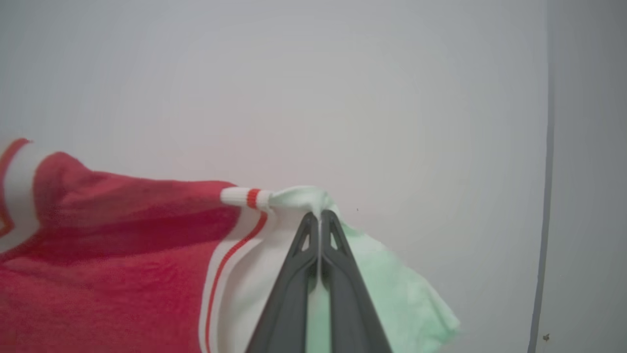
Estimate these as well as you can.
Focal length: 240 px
**Question:** Report the point-to-point distance between the spot at pixel <421, 50> and the spot at pixel <390, 100>.
a: 3.3 centimetres
b: 6.9 centimetres
**Answer:** b: 6.9 centimetres

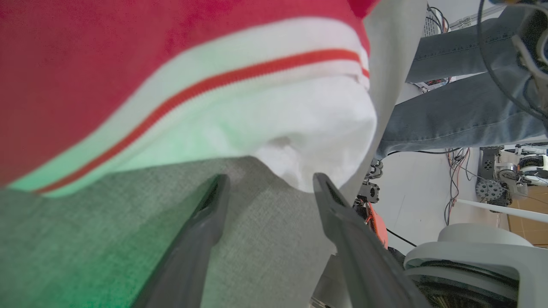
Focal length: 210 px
**Question:** Report the point-to-point distance between the spot at pixel <311, 234> and the spot at pixel <160, 163>.
a: 5.7 centimetres
b: 10.4 centimetres
**Answer:** b: 10.4 centimetres

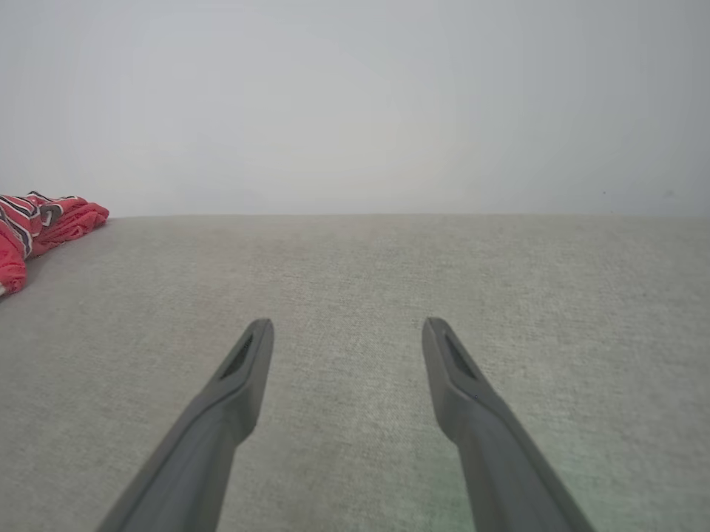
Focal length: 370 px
**Question:** Report the point-to-point distance between the spot at pixel <656, 271> and the pale wall at pixel <339, 103>.
a: 35.6 centimetres
b: 17.3 centimetres
c: 8.4 centimetres
**Answer:** a: 35.6 centimetres

